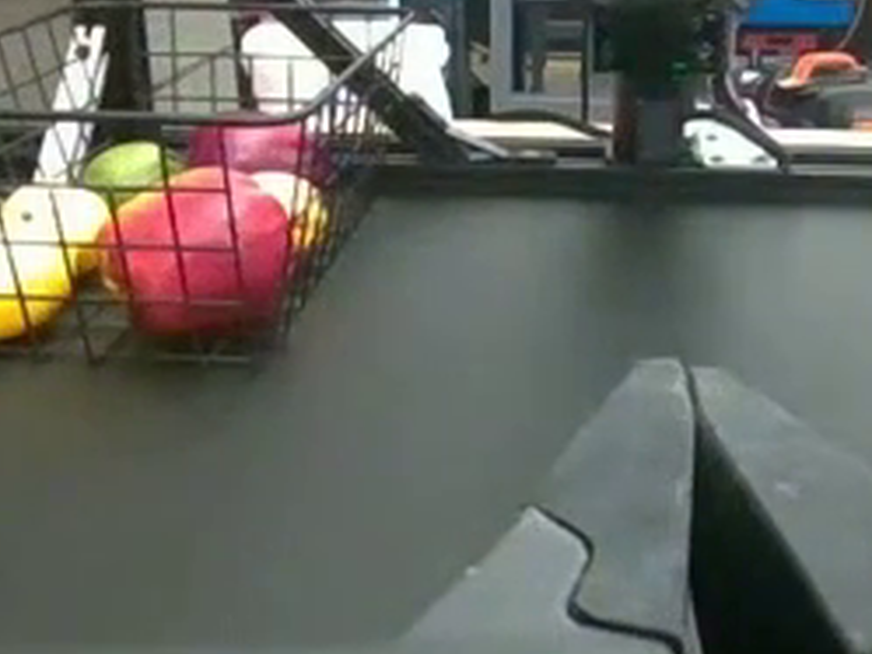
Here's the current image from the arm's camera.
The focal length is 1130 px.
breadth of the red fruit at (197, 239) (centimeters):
8.0
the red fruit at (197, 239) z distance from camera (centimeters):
51.2
